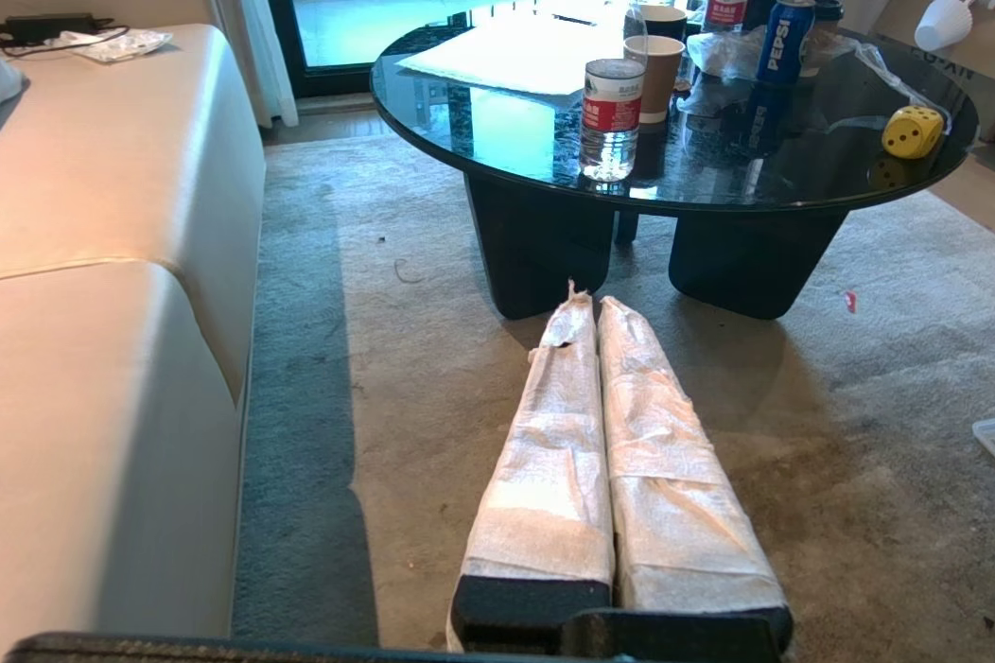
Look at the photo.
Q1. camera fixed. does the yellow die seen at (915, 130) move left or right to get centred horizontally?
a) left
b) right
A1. a

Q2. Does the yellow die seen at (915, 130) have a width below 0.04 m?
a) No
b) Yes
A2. a

